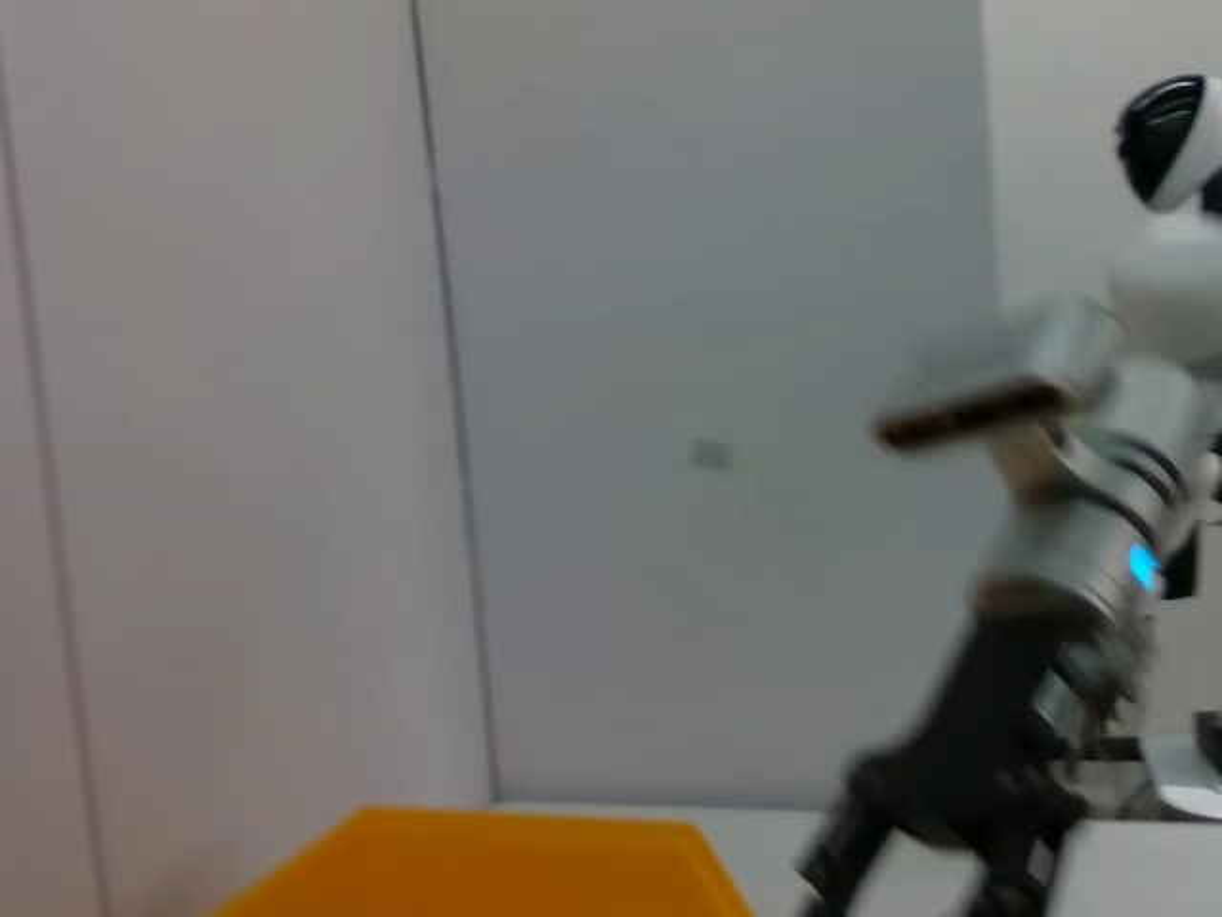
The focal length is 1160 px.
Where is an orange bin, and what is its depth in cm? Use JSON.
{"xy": [388, 864], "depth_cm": 57.8}
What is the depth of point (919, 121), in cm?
77.4
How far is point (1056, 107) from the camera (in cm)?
208.9
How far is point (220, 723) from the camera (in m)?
0.618
